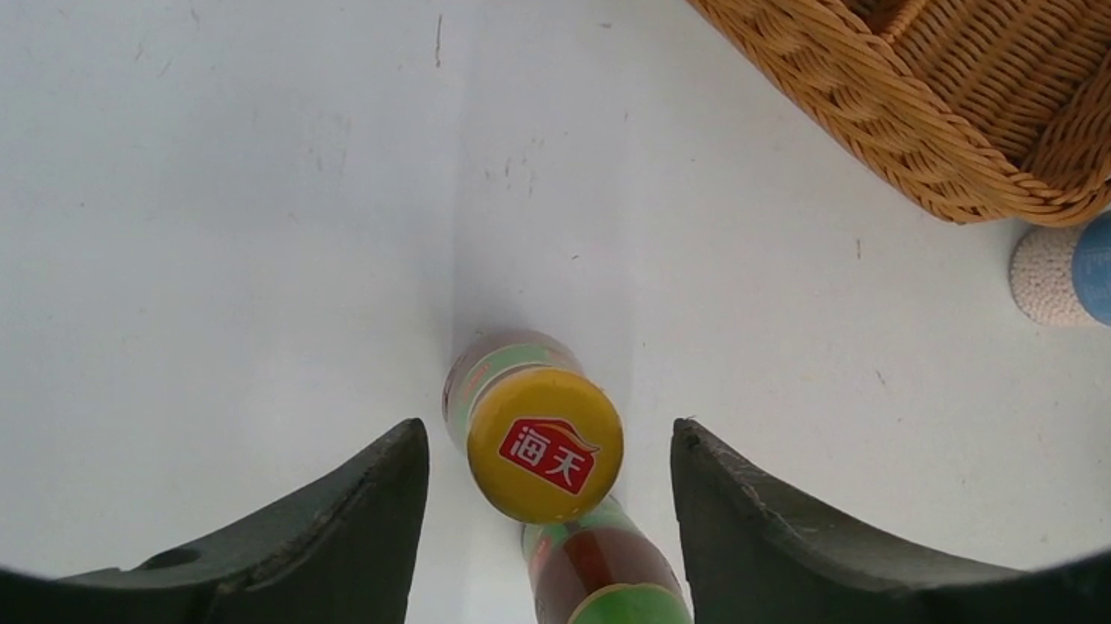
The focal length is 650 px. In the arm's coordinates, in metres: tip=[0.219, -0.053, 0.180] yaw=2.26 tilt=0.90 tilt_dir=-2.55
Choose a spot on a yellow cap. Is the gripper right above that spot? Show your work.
Yellow cap: at (544, 433)
Spot straight below the gripper: (548, 434)
Offset right in the picture ≈ -0.003 m
Offset up in the picture ≈ 0.003 m
Picture right, in the arm's axes = (cos(yaw), sin(yaw)) = (cos(2.26), sin(2.26)) = (-0.636, 0.772)
Picture up, in the arm's axes = (-sin(yaw), cos(yaw)) = (-0.772, -0.636)
Move = offset right * picture right + offset up * picture up = -0.003 * (-0.636, 0.772) + 0.003 * (-0.772, -0.636) = (0.000, -0.004) m
New position = tip + move = (0.219, -0.053) + (0.000, -0.004) = (0.219, -0.057) m
Length of the move = sqrt(0.000^2 + (-0.004)^2) = 0.004 m
Lined up (within 0.02 m)? 0.004 < 0.02, so yes
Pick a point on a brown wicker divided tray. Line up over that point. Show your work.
Brown wicker divided tray: at (1000, 98)
Spot straight below the gripper: (548, 434)
Offset right in the picture ≈ 0.261 m
Offset up in the picture ≈ 0.156 m
Picture right, in the arm's axes = (cos(yaw), sin(yaw)) = (cos(2.26), sin(2.26)) = (-0.636, 0.772)
Picture up, in the arm's axes = (-sin(yaw), cos(yaw)) = (-0.772, -0.636)
Move = offset right * picture right + offset up * picture up = 0.261 * (-0.636, 0.772) + 0.156 * (-0.772, -0.636) = (-0.286, 0.102) m
New position = tip + move = (0.219, -0.053) + (-0.286, 0.102) = (-0.067, 0.049) m
Length of the move = sqrt((-0.286)^2 + 0.102^2) = 0.304 m
Lined up to begin with (within 0.02 m)? 0.304 >= 0.02, so no
